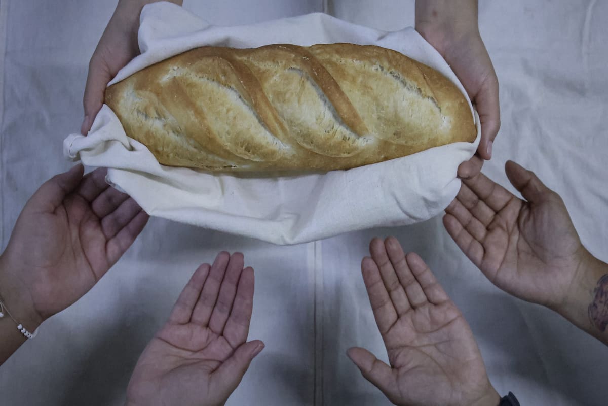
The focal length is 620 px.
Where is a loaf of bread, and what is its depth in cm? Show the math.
Location: (291, 107)
Edges: (111, 107), (470, 110)
Apparent size = √((470 − 111)² + (110 − 107)²) = 359 px
Actual size ≈ 35.0 cm
Distance = focal length × actual size / apparent size = 620 × 35.0 / 359 = 60.4 cm
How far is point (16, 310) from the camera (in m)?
0.611
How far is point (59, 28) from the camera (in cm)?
79.8
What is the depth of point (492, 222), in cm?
67.0
